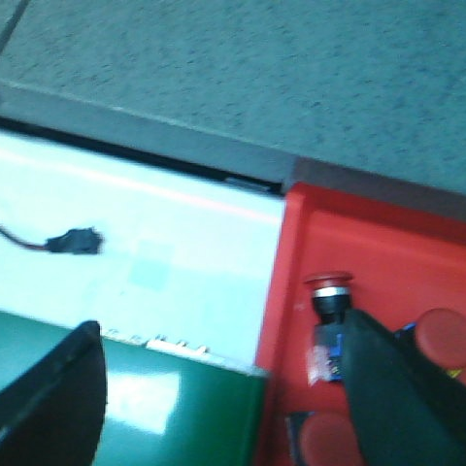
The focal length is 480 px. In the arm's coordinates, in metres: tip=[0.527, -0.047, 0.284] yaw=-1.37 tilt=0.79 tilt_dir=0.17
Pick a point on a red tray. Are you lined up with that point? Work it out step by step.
Red tray: at (377, 252)
Spot straight below the gripper: (223, 406)
Offset right in the image ≈ 0.131 m
Offset up in the image ≈ 0.120 m
Image right, in the arm's axes = (cos(yaw), sin(yaw)) = (cos(-1.37), sin(-1.37)) = (0.199, -0.980)
Image up, in the arm's axes = (-sin(yaw), cos(yaw)) = (0.980, 0.199)
Move = offset right × image right + offset up × image up = 0.131 × (0.199, -0.980) + 0.120 × (0.980, 0.199) = (0.144, -0.104) m
Goal = tip + move = (0.527, -0.047) + (0.144, -0.104) = (0.671, -0.151) m
Length of the move = √(0.144² + (-0.104)²) = 0.178 m
Lined up (within 0.02 m)? 0.178 ≥ 0.02, so no
